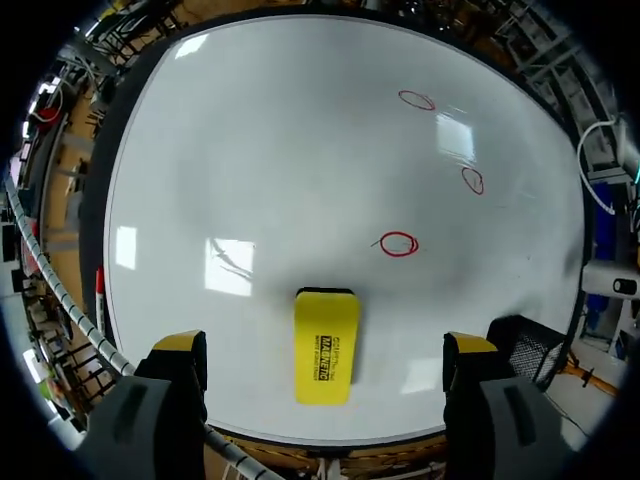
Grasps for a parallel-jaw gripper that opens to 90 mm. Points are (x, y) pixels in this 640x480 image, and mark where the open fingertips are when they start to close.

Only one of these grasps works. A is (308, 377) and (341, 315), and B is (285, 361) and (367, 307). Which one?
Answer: B

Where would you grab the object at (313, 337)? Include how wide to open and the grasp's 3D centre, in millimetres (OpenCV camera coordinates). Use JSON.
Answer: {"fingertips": [[285, 344], [362, 347]], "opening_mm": 69, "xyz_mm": [-1, 90, 170]}

